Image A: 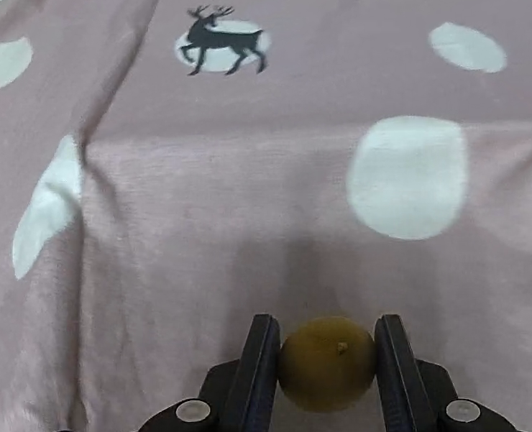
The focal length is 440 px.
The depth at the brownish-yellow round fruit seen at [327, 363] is 104 millimeters.
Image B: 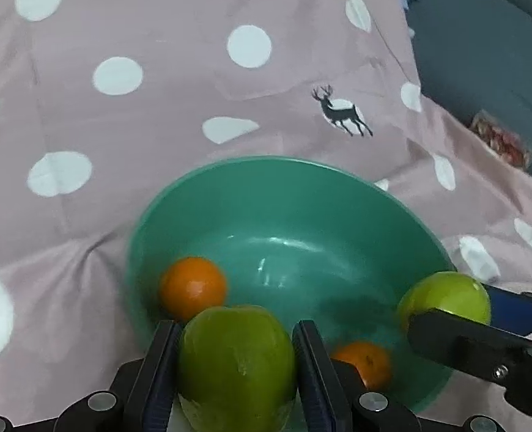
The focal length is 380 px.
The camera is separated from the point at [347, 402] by 79 millimeters.
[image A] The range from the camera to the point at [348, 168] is 214 millimeters.
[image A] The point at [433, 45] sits 317 millimeters from the camera.
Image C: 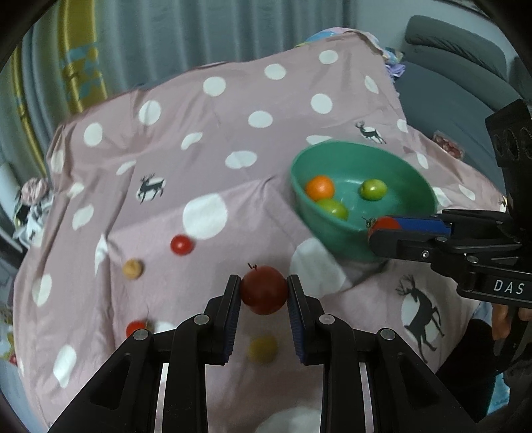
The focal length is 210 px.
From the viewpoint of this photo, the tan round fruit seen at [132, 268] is 226 millimeters away.
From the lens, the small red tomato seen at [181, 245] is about 252 millimeters away.
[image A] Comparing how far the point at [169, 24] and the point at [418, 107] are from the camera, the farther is the point at [169, 24].
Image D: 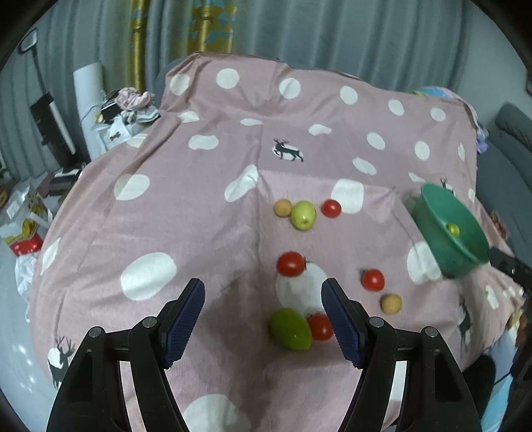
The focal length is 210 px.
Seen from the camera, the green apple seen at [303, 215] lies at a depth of 266 millimeters.
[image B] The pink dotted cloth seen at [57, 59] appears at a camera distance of 429 millimeters.
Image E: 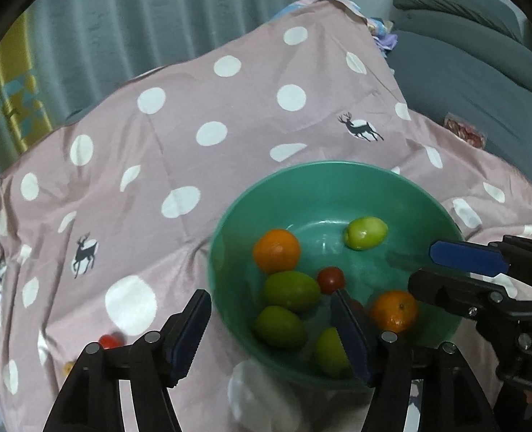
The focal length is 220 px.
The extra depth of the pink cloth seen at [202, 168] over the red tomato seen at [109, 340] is 221 millimeters.
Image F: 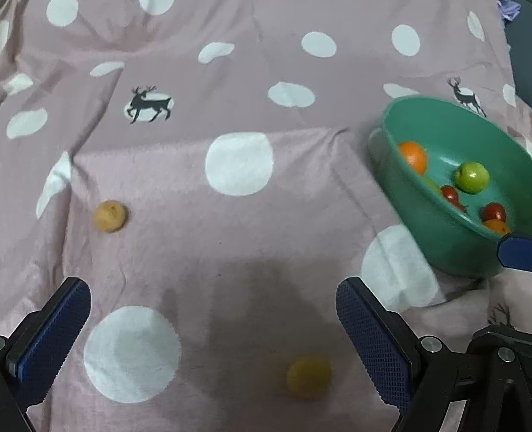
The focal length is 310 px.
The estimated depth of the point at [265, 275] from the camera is 230 millimeters.
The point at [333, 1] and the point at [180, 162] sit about 510 millimeters from each other.
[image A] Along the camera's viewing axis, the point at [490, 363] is 167 millimeters out.
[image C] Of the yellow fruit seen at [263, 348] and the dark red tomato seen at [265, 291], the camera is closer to the dark red tomato.
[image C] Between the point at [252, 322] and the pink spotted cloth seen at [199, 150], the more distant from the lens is the pink spotted cloth seen at [199, 150].
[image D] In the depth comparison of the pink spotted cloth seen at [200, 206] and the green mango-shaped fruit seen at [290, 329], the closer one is the green mango-shaped fruit.
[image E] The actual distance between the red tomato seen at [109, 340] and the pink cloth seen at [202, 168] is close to 312 millimeters.
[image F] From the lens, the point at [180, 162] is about 276 millimeters away.
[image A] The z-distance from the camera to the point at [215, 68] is 287 millimeters.
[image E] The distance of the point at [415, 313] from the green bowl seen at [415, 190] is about 114 millimeters.
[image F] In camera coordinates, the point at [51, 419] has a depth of 124 millimeters.
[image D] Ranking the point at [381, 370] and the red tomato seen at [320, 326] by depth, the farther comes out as the red tomato seen at [320, 326].
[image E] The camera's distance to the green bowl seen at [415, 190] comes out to 178 millimeters.
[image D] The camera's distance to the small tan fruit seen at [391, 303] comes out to 196 millimeters.
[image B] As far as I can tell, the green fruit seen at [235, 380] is 91 millimeters from the camera.
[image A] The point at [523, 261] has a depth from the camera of 198 millimeters.
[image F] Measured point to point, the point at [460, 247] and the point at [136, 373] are 243 millimeters apart.
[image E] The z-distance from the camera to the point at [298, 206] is 239 millimeters.
